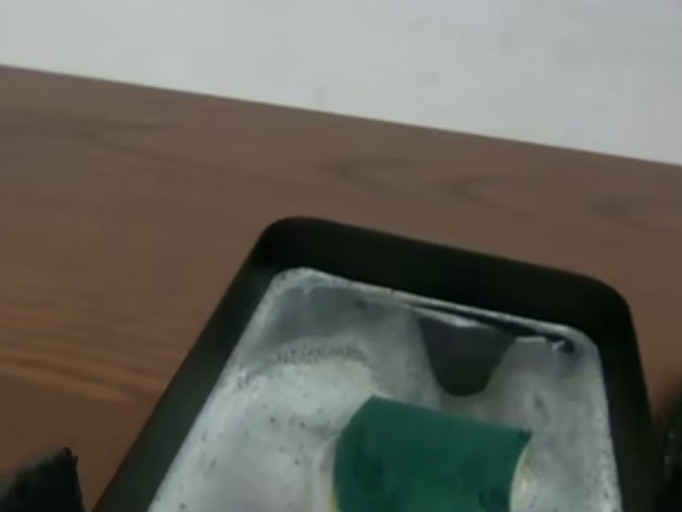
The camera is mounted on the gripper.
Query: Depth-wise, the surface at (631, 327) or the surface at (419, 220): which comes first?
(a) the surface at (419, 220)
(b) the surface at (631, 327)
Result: b
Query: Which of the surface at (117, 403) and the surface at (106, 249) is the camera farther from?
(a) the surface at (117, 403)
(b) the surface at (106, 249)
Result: b
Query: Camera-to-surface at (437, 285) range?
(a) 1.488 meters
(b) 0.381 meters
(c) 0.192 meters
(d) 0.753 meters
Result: b
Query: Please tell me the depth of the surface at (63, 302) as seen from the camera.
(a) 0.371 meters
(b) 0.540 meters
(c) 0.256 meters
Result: a
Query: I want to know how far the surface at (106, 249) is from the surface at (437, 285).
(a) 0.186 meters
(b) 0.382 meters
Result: a
